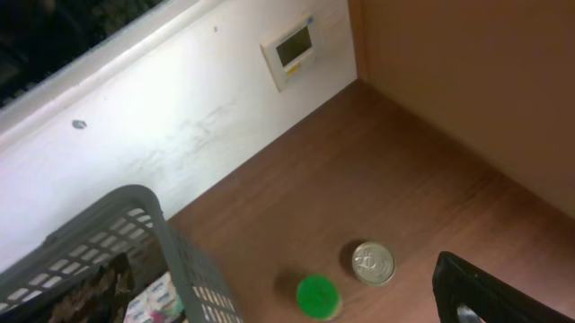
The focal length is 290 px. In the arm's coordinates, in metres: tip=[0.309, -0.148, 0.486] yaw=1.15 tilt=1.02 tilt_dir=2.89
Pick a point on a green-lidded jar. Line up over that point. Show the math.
Green-lidded jar: at (318, 294)
Where the gripper would land: below the picture
Error right in the picture ≈ -0.058 m
Error up in the picture ≈ 0.050 m
Picture right, in the arm's axes = (cos(yaw), sin(yaw)) = (cos(1.15), sin(1.15)) = (0.408, 0.913)
Picture up, in the arm's axes = (-sin(yaw), cos(yaw)) = (-0.913, 0.408)
Move = error right * picture right + error up * picture up = -0.058 * (0.408, 0.913) + 0.050 * (-0.913, 0.408) = (-0.069, -0.033) m
Goal = tip + move = (0.309, -0.148) + (-0.069, -0.033) = (0.240, -0.181) m
Length of the move = sqrt((-0.069)^2 + (-0.033)^2) = 0.076 m
Lined up before the move (within 0.02 m)? 0.076 >= 0.02, so no
